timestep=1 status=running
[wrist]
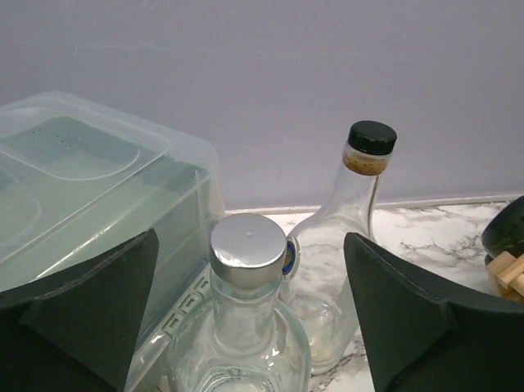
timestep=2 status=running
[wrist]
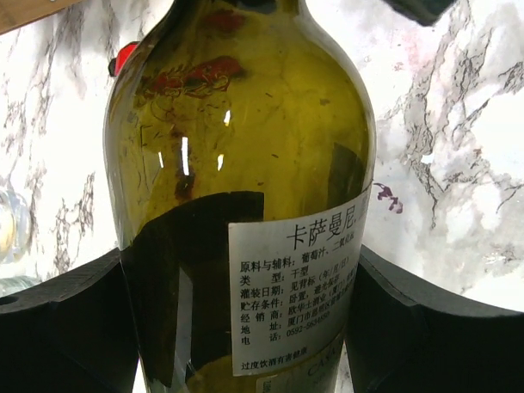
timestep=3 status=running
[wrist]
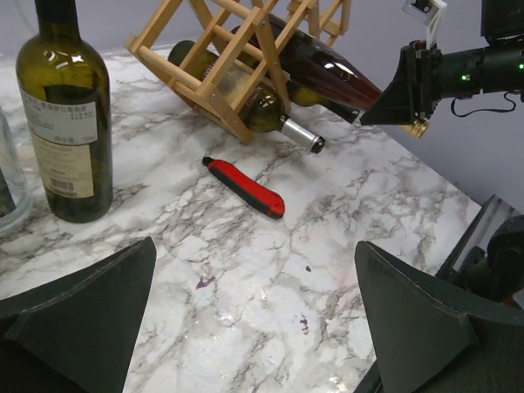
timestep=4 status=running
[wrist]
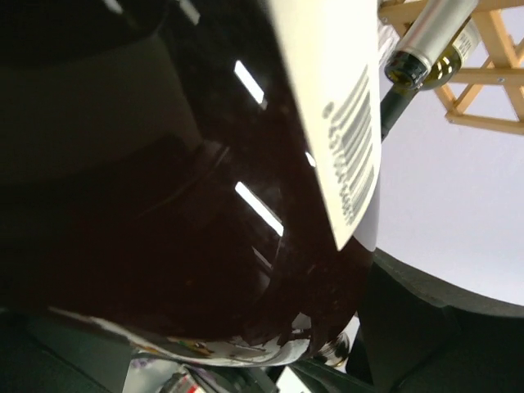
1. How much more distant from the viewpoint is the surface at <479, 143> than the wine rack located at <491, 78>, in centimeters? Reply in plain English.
25.7 cm.
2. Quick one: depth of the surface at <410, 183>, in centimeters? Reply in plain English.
Around 63.9 cm.
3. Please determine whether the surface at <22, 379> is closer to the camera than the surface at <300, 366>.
yes
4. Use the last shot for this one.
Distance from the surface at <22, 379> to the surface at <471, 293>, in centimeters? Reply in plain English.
Best guess: 10.7 cm.
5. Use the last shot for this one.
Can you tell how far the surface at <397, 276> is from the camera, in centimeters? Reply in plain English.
Around 9.3 cm.
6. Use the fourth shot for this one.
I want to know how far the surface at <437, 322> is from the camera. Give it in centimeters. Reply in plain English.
7.1 cm.
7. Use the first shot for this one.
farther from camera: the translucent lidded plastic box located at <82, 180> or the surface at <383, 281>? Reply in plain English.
My answer is the translucent lidded plastic box located at <82, 180>.
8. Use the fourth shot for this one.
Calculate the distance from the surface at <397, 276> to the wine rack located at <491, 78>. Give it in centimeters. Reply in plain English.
roughly 37.1 cm
